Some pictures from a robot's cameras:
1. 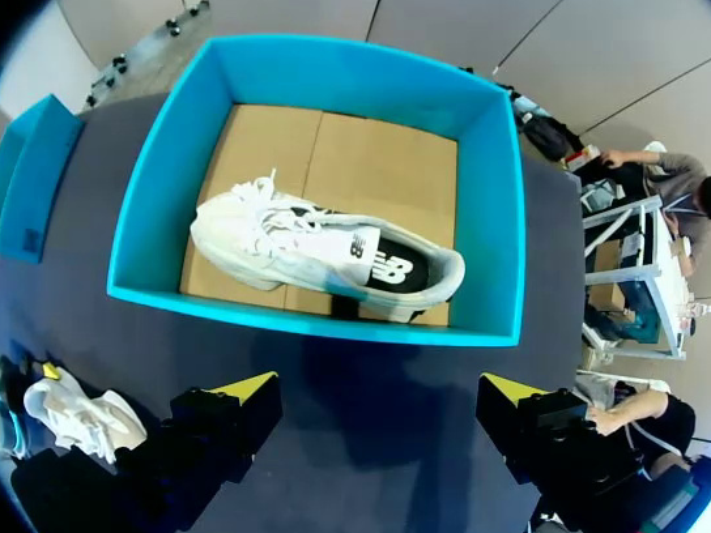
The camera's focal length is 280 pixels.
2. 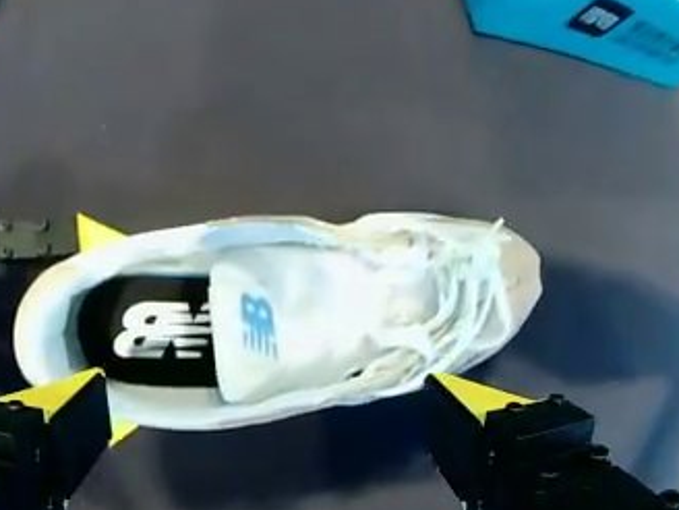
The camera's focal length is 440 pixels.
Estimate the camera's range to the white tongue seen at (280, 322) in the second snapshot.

0.169 m

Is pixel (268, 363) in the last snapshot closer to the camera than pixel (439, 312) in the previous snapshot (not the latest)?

yep

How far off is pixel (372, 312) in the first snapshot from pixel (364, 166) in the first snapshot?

0.193 m

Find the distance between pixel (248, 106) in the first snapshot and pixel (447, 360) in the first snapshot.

0.466 m

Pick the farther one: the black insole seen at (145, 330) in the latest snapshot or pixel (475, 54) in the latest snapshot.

pixel (475, 54) in the latest snapshot

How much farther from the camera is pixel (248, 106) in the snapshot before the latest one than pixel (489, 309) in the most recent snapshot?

0.133 m

